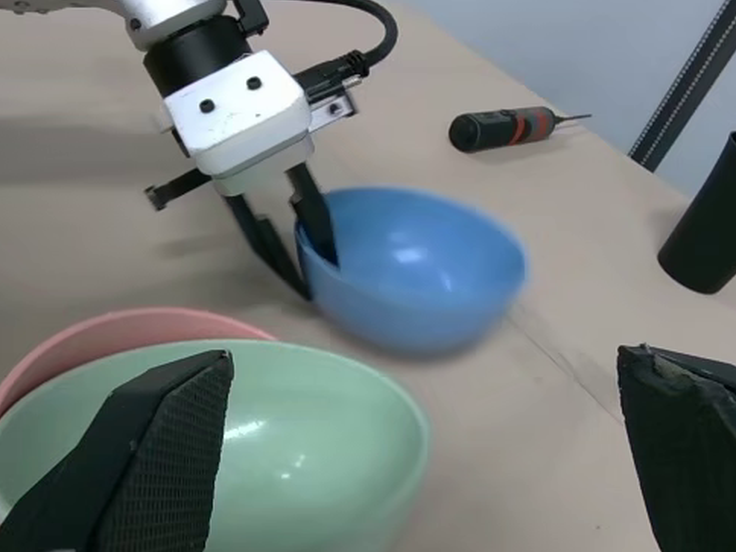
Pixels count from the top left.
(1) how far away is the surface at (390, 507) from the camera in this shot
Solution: Close to 20.0cm.
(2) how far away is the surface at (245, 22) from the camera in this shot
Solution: Close to 28.9cm.
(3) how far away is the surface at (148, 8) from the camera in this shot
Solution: Close to 26.3cm.
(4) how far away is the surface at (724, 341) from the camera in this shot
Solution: Close to 46.9cm.
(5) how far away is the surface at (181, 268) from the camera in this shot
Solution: Close to 34.6cm.
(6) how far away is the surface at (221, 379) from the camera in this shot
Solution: Close to 9.7cm.
